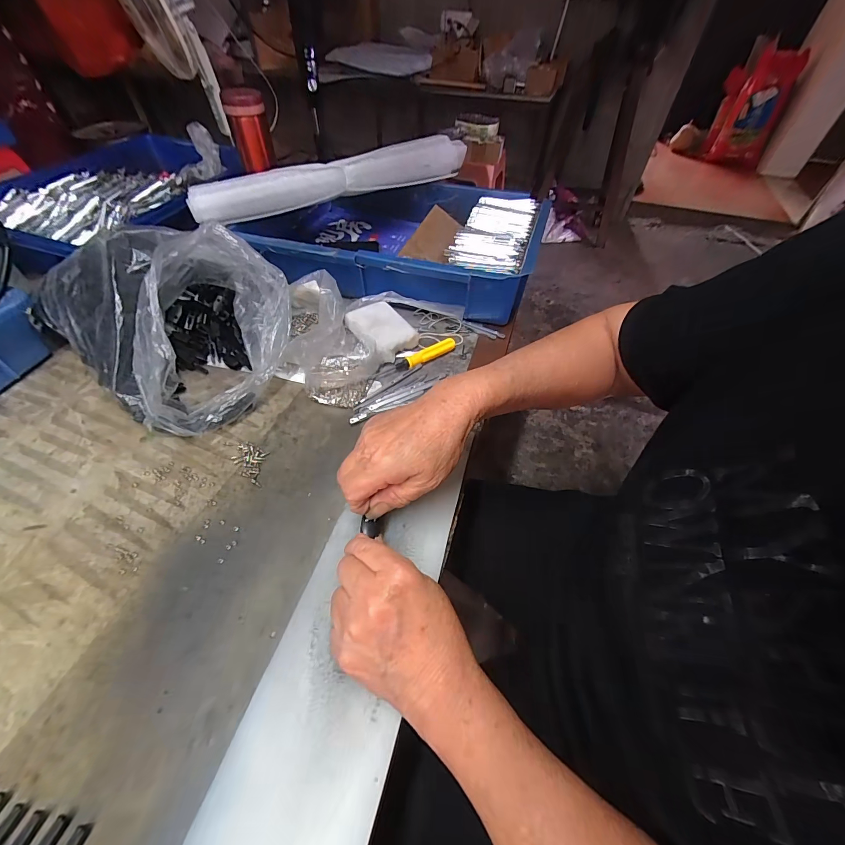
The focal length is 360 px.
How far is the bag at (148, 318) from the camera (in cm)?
40.0
